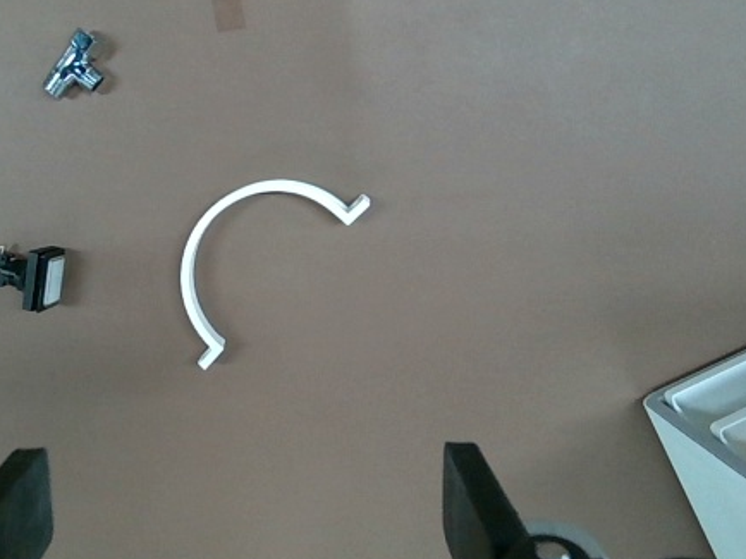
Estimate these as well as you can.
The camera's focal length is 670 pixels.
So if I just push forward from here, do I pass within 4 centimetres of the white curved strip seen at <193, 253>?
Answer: no
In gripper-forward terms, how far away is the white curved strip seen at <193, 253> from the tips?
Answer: Around 15.3 inches to go.
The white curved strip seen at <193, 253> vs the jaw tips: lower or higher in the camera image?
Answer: The white curved strip seen at <193, 253> is higher in the camera image.
